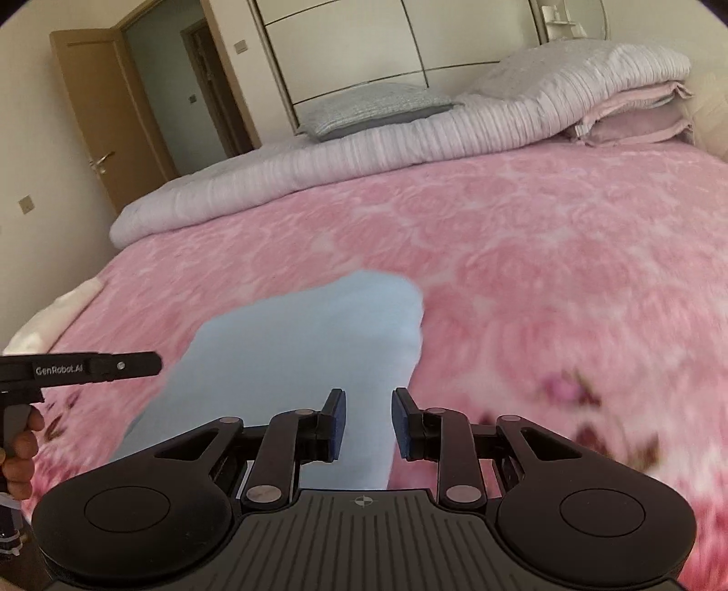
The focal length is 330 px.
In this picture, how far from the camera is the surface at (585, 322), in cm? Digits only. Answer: 24.3
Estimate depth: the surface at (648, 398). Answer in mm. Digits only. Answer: 167
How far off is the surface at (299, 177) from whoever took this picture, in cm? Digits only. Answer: 76.3
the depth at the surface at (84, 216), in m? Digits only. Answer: 1.367
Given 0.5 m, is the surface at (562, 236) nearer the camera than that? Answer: yes
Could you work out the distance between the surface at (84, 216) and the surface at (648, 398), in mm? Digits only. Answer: 2172
